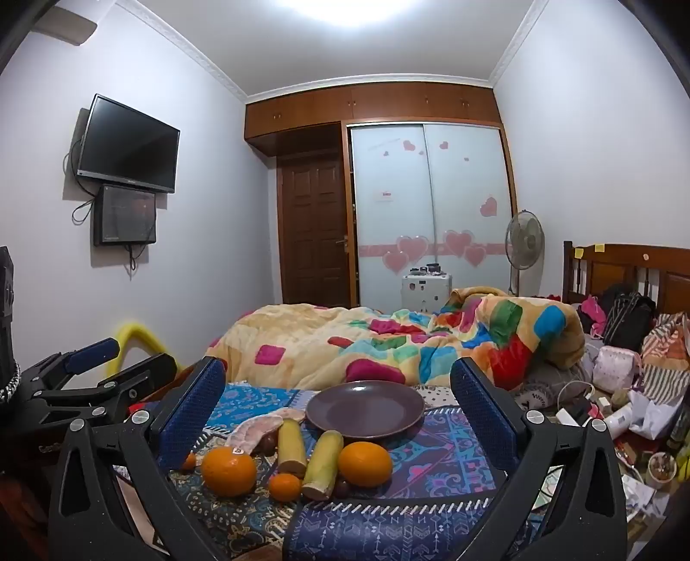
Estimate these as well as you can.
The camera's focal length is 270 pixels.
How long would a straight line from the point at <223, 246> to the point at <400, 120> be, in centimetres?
191.7 cm
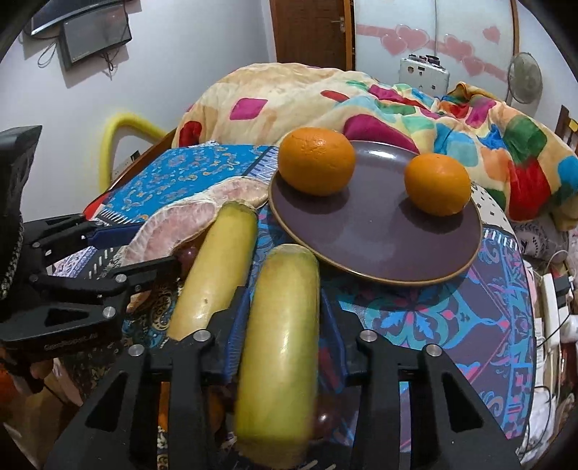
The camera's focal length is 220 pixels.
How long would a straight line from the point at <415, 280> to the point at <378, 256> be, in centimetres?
3.6 cm
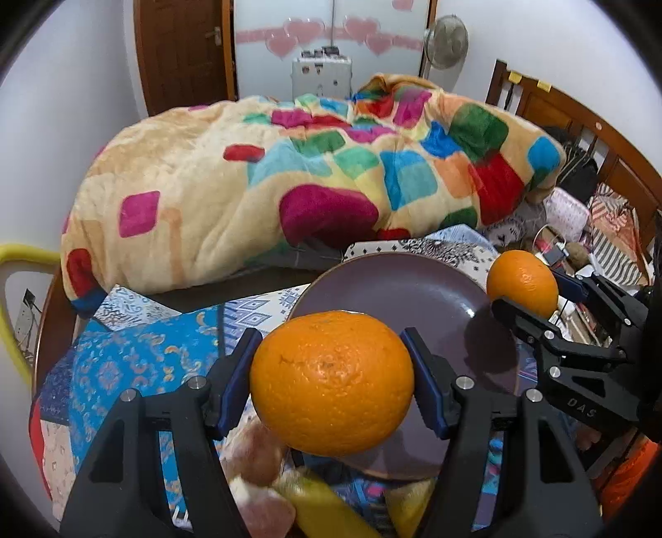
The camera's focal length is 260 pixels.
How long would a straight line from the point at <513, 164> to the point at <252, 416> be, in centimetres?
62.0 cm
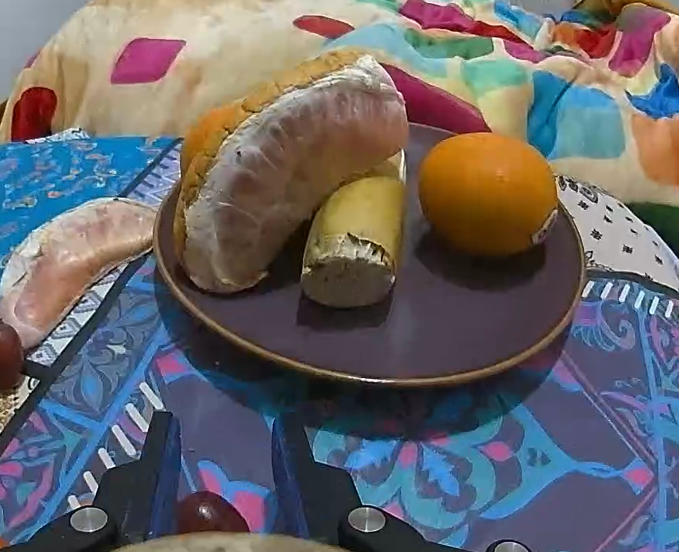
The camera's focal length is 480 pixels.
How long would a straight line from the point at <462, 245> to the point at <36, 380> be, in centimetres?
18.5 cm
